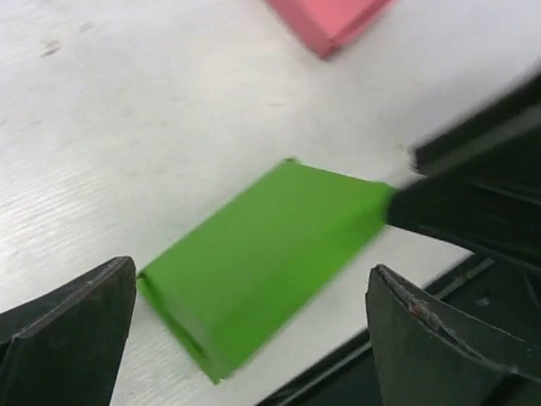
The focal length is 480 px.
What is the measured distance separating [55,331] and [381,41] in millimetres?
362

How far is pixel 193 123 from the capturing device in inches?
12.75

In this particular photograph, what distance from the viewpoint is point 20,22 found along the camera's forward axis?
29.2 cm

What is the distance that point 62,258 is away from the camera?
11.09 inches

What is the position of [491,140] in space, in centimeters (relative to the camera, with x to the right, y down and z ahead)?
(7.6, -2.2, 16.6)

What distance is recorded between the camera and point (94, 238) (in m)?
0.29

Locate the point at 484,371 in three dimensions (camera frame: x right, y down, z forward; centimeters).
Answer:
(3.1, 2.4, 6.8)

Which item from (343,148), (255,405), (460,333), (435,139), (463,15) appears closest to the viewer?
(460,333)

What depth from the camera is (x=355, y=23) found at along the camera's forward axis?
1.161ft

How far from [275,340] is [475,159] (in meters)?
0.20

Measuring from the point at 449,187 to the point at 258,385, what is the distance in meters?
0.20

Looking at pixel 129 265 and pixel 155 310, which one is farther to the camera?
pixel 155 310

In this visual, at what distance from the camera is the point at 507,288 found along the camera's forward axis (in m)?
0.41

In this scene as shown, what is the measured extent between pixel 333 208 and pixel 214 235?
0.07 m

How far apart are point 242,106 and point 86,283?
24.1 cm

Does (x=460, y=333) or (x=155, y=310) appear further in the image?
(x=155, y=310)

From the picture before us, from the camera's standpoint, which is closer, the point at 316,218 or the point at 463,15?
the point at 316,218

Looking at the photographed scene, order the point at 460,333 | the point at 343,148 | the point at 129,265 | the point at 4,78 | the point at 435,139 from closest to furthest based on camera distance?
the point at 460,333 → the point at 129,265 → the point at 435,139 → the point at 4,78 → the point at 343,148

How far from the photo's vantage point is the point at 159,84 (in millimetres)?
319

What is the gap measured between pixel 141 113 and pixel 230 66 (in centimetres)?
7.3

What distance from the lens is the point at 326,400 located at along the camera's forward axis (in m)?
0.33

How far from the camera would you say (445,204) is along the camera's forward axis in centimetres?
17.6

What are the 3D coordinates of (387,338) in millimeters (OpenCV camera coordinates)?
(30, 35, 121)
